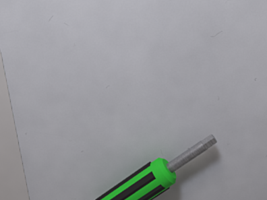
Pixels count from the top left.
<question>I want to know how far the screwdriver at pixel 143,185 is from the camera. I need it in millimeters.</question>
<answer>228</answer>
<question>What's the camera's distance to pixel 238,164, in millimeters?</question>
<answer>242</answer>
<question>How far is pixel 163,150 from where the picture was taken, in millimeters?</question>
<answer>245</answer>
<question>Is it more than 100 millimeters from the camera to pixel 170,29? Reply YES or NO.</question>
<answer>YES</answer>
